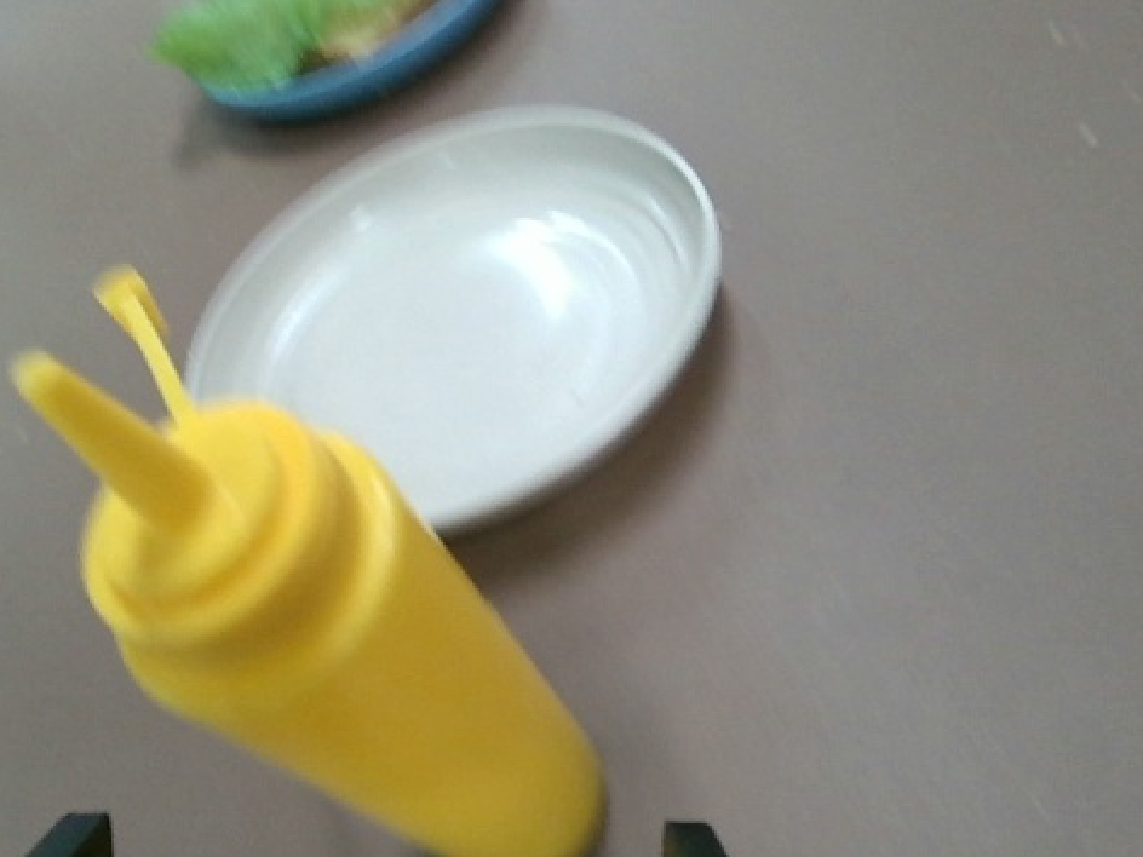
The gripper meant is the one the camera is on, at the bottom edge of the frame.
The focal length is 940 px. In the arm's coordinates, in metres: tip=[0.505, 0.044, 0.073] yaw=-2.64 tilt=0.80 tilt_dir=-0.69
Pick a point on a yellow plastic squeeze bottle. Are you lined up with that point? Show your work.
Yellow plastic squeeze bottle: at (277, 599)
Going straight down, the gripper lands at: (397, 841)
Offset right in the image ≈ 0.012 m, ignoring height (the point only appears left of the landing spot because of the viewpoint)
Offset up in the image ≈ 0.012 m
Image right, in the arm's axes = (cos(yaw), sin(yaw)) = (cos(-2.64), sin(-2.64)) = (-0.877, -0.481)
Image up, in the arm's axes = (-sin(yaw), cos(yaw)) = (0.481, -0.877)
Move = offset right * image right + offset up * image up = 0.012 * (-0.877, -0.481) + 0.012 * (0.481, -0.877) = (-0.005, -0.016) m
New position = tip + move = (0.505, 0.044) + (-0.005, -0.016) = (0.500, 0.028) m
Distance to move = sqrt((-0.005)^2 + (-0.016)^2) = 0.017 m
Lined up (within 0.02 m)? 0.017 < 0.02, so yes
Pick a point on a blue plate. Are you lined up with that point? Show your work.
Blue plate: at (352, 83)
Going straight down, the gripper lands at: (397, 841)
Offset right in the image ≈ -0.063 m
Offset up in the image ≈ 0.388 m
Image right, in the arm's axes = (cos(yaw), sin(yaw)) = (cos(-2.64), sin(-2.64)) = (-0.877, -0.481)
Image up, in the arm's axes = (-sin(yaw), cos(yaw)) = (0.481, -0.877)
Move = offset right * image right + offset up * image up = -0.063 * (-0.877, -0.481) + 0.388 * (0.481, -0.877) = (0.242, -0.310) m
New position = tip + move = (0.505, 0.044) + (0.242, -0.310) = (0.747, -0.266) m
Distance to move = sqrt(0.242^2 + (-0.310)^2) = 0.393 m
Lined up (within 0.02 m)? 0.393 >= 0.02, so no
